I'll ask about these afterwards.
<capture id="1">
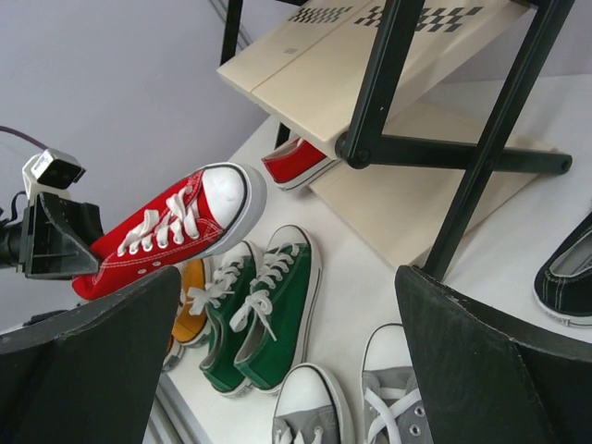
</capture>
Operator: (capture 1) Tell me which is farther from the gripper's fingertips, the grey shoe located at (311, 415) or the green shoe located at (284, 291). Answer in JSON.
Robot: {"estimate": "green shoe"}
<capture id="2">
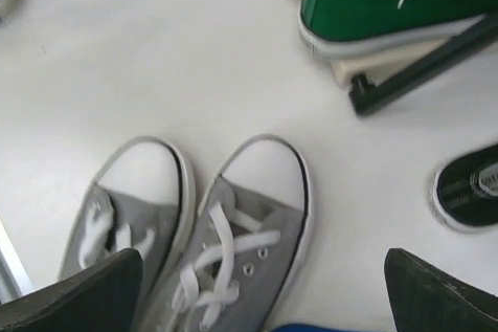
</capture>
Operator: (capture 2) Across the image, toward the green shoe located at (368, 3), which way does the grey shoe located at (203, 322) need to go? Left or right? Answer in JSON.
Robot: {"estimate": "right"}
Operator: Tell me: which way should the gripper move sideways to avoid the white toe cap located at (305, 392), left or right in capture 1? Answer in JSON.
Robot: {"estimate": "left"}
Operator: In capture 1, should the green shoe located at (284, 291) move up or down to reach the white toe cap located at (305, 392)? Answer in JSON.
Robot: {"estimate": "down"}
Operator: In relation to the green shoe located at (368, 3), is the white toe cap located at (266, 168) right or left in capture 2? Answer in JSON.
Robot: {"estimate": "left"}
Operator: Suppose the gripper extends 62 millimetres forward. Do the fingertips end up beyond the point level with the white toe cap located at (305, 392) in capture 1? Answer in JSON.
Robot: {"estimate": true}
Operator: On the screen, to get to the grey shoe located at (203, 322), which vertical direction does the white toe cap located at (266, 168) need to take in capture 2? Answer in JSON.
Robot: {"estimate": "down"}
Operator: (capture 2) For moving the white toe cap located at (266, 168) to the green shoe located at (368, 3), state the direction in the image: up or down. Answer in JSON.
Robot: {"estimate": "up"}
